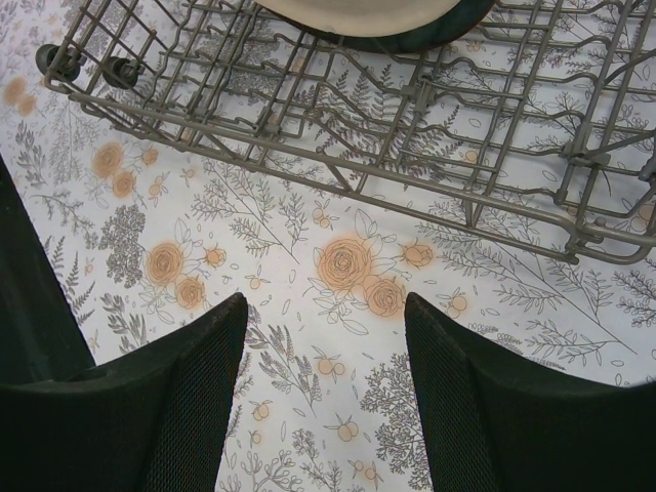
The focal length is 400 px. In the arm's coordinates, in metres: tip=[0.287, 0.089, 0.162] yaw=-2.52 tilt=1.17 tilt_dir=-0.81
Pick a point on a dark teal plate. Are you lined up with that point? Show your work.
Dark teal plate: pixel (461, 19)
Spot straight below the gripper: (392, 331)
Offset right in the image ~ 0.064 m
Offset up in the image ~ 0.203 m
Image right, in the arm's axes = (cos(yaw), sin(yaw)) = (cos(-2.52), sin(-2.52)) = (-0.813, -0.582)
Image up, in the arm's axes = (-sin(yaw), cos(yaw)) = (0.582, -0.813)
Move = offset right * image right + offset up * image up = 0.064 * (-0.813, -0.582) + 0.203 * (0.582, -0.813) = (0.066, -0.202) m
New position = tip + move = (0.287, 0.089) + (0.066, -0.202) = (0.353, -0.113) m
Distance to move = sqrt(0.066**2 + (-0.202)**2) = 0.213 m
Lined up (within 0.02 m)? 0.213 >= 0.02, so no
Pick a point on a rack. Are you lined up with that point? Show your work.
Rack: pixel (549, 84)
Spot straight below the gripper: (392, 331)
Offset right in the image ~ 0.122 m
Offset up in the image ~ 0.174 m
Image right, in the arm's axes = (cos(yaw), sin(yaw)) = (cos(-2.52), sin(-2.52)) = (-0.813, -0.582)
Image up, in the arm's axes = (-sin(yaw), cos(yaw)) = (0.582, -0.813)
Move = offset right * image right + offset up * image up = 0.122 * (-0.813, -0.582) + 0.174 * (0.582, -0.813) = (0.002, -0.212) m
New position = tip + move = (0.287, 0.089) + (0.002, -0.212) = (0.289, -0.123) m
Distance to move = sqrt(0.002**2 + (-0.212)**2) = 0.212 m
Lined up (within 0.02 m)? 0.212 >= 0.02, so no
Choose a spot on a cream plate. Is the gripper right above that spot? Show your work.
Cream plate: pixel (346, 17)
Spot straight below the gripper: (392, 331)
Offset right in the image ~ -0.011 m
Offset up in the image ~ 0.203 m
Image right, in the arm's axes = (cos(yaw), sin(yaw)) = (cos(-2.52), sin(-2.52)) = (-0.813, -0.582)
Image up, in the arm's axes = (-sin(yaw), cos(yaw)) = (0.582, -0.813)
Move = offset right * image right + offset up * image up = -0.011 * (-0.813, -0.582) + 0.203 * (0.582, -0.813) = (0.127, -0.159) m
New position = tip + move = (0.287, 0.089) + (0.127, -0.159) = (0.414, -0.070) m
Distance to move = sqrt(0.127**2 + (-0.159)**2) = 0.203 m
Lined up (within 0.02 m)? 0.203 >= 0.02, so no
